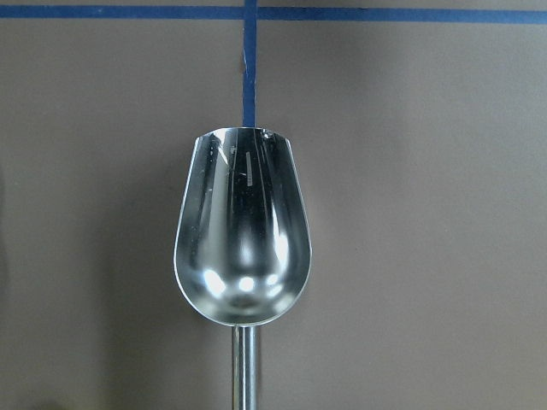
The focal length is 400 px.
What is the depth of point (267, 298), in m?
0.280
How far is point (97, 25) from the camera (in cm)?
30.9
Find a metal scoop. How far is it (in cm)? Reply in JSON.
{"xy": [244, 249], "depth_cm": 28.0}
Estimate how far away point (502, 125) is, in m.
0.313
